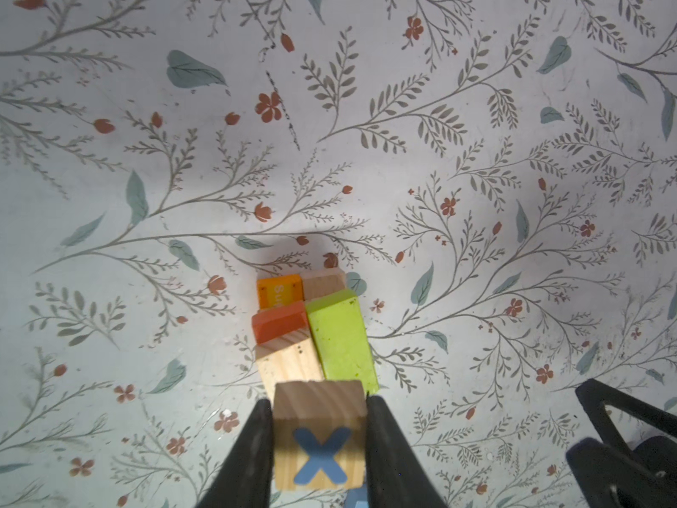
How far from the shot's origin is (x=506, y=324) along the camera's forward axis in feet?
0.834

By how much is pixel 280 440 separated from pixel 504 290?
22.7 centimetres

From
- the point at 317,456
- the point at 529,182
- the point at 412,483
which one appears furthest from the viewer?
the point at 529,182

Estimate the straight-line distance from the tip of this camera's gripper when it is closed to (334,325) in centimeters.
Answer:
6.8

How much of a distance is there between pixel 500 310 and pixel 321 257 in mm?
163

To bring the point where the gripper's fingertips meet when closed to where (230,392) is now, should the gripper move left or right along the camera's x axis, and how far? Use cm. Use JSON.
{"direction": "left", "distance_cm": 7.0}

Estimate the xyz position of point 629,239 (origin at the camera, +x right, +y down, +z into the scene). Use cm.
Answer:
(26.2, -1.2, 27.5)

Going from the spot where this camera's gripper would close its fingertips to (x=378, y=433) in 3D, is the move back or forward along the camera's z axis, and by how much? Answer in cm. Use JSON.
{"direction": "back", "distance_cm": 1.9}

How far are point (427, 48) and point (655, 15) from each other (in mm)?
201

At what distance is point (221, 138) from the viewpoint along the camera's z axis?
0.170 metres

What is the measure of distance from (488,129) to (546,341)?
0.186m

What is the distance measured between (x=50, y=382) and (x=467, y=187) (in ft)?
1.000

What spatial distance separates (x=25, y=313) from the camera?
0.156 metres

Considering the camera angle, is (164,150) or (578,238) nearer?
(164,150)

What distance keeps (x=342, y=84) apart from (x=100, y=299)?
0.643ft

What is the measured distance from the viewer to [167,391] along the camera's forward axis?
0.186 meters

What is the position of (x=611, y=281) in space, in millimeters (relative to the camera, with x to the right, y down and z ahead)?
(250, 24, 278)

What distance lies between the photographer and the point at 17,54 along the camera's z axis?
0.137 m

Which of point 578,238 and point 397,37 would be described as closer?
point 397,37

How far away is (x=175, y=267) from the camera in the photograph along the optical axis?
17.5 cm

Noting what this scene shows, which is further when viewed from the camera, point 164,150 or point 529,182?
point 529,182

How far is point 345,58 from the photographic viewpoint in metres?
0.182

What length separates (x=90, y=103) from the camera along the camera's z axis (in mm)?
149

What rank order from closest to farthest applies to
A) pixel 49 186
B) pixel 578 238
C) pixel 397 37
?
pixel 49 186 → pixel 397 37 → pixel 578 238

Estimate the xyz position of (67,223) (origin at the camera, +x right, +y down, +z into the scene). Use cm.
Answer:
(-15.6, -1.7, 15.5)

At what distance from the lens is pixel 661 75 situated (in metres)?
0.253

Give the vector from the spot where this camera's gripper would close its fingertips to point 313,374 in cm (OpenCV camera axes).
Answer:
(-0.7, 0.8, 5.3)
